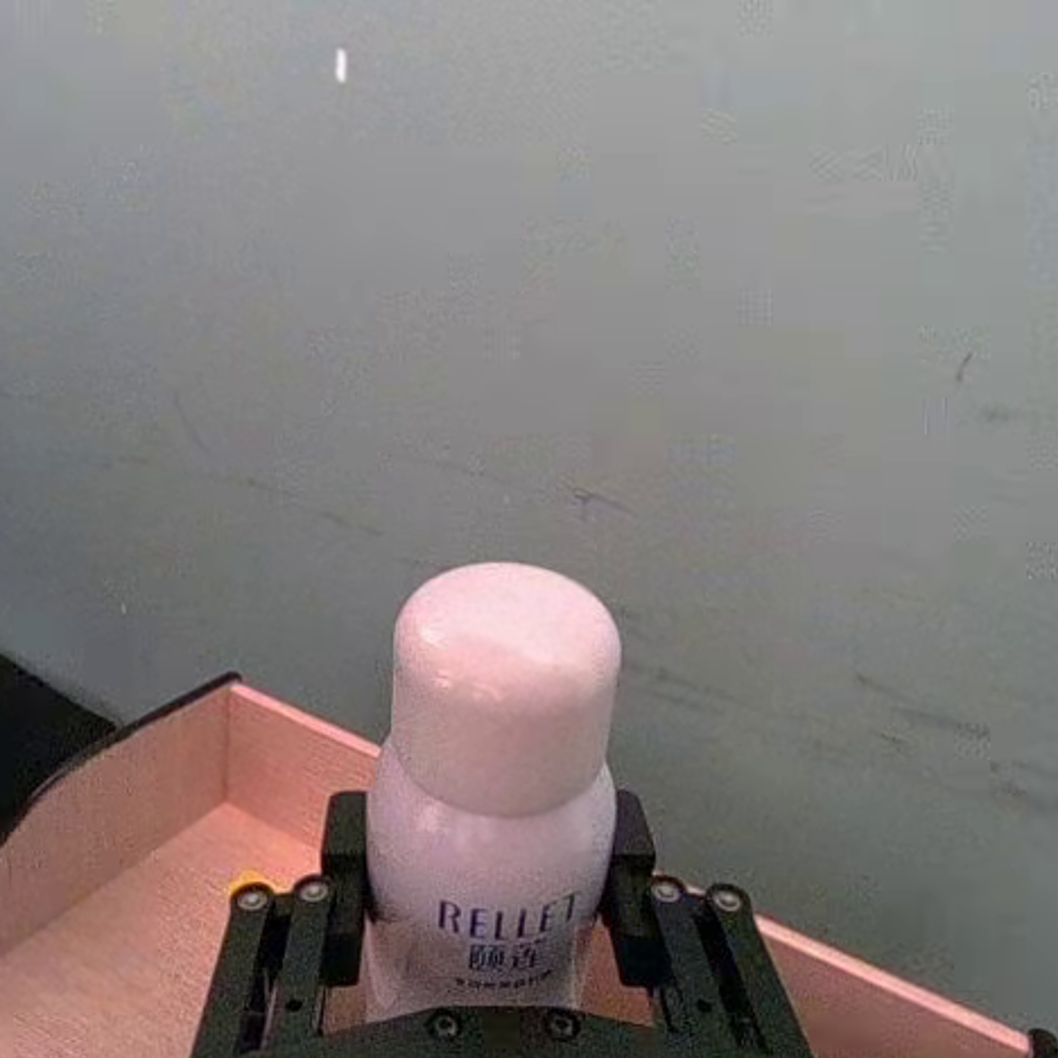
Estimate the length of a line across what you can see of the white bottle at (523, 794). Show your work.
Actual size ~ 3.8 cm
Endpoints: (372, 788), (614, 798)
Size in pixels = sqrt((614 - 372)**2 + (798 - 788)**2) = 242 px
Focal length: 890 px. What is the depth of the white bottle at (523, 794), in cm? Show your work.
Depth = focal length * actual size / size in pixels = 890 * 3.8 / 242 = 14.0 cm
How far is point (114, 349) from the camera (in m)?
0.462
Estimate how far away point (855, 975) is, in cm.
23.8
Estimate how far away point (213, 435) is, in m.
0.436
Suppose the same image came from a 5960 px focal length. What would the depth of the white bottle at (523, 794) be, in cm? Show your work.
Depth = focal length * actual size / size in pixels = 5960 * 3.8 / 242 = 93.6 cm
